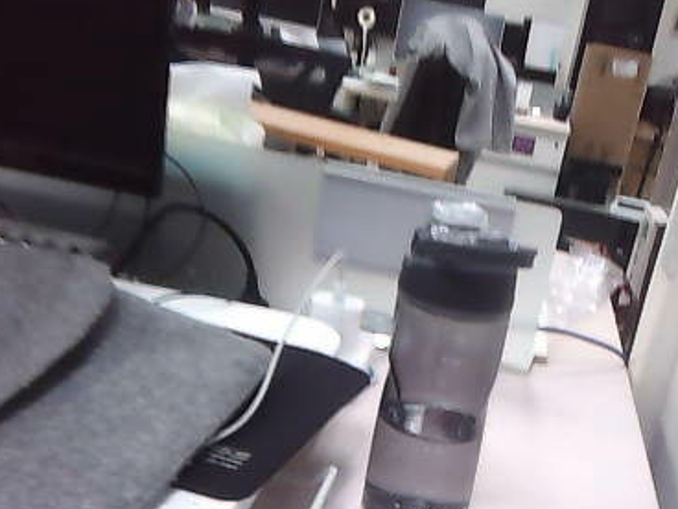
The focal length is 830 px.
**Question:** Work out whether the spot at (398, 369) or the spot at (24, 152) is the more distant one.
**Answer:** spot at (24, 152)

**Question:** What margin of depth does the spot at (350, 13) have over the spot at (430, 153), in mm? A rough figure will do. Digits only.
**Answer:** 3706

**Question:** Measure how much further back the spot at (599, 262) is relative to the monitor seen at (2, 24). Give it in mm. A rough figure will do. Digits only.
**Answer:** 531

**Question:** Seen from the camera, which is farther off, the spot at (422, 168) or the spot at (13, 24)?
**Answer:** spot at (422, 168)

